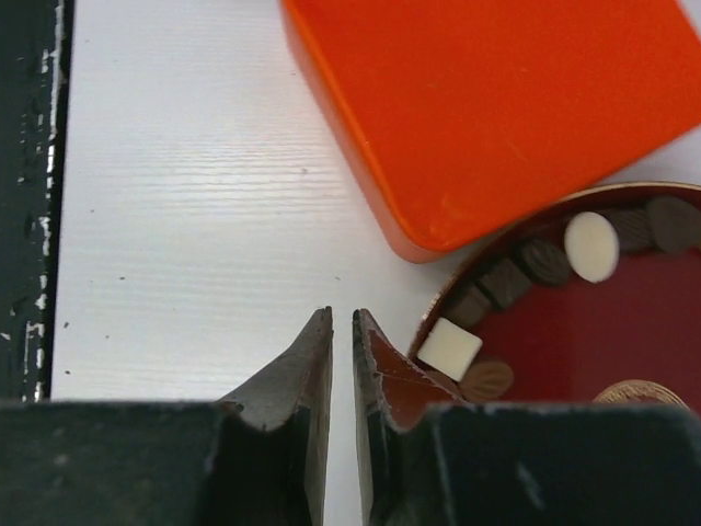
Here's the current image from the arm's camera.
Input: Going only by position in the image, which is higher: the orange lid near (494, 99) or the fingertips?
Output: the orange lid near (494, 99)
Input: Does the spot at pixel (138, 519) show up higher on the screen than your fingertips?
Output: no
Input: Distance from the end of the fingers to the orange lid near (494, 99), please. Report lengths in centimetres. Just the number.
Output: 15.4
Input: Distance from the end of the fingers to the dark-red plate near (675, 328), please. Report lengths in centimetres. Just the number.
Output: 24.5
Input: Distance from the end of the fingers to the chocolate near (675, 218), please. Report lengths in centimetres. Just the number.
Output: 23.6
